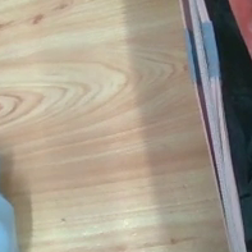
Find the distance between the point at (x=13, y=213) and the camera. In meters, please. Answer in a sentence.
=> I'd estimate 0.412 metres.
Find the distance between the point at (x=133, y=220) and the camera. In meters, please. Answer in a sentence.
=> I'd estimate 0.395 metres.
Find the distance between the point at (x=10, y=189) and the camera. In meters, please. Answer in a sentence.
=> I'd estimate 0.417 metres.
